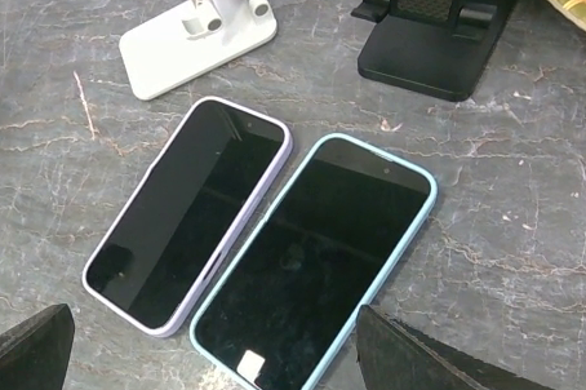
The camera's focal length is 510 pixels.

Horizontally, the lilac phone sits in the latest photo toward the left.
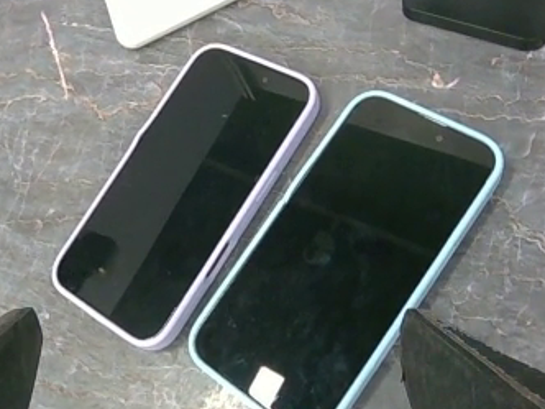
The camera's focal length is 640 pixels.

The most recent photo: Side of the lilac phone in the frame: left.
